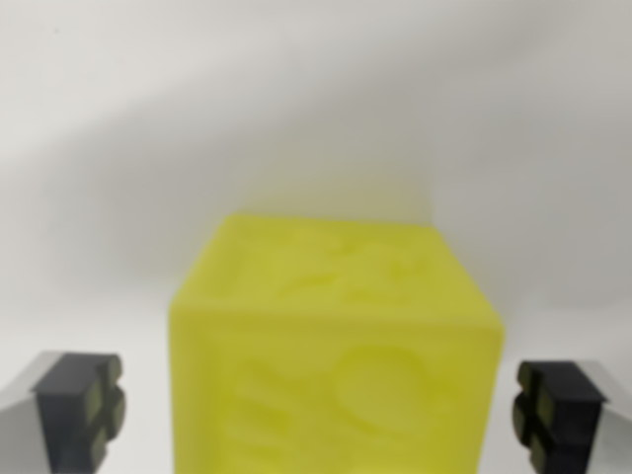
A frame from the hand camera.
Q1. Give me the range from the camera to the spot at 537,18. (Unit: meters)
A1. Roughly 0.114 meters from the viewpoint.

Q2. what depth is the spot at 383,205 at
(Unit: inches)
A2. That's 5.0 inches.

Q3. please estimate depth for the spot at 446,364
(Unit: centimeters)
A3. Close to 8.6 centimeters.

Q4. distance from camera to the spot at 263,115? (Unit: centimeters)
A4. That's 12.1 centimeters.

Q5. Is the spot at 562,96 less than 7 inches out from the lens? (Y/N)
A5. Y

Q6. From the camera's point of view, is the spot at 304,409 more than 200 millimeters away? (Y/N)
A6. N

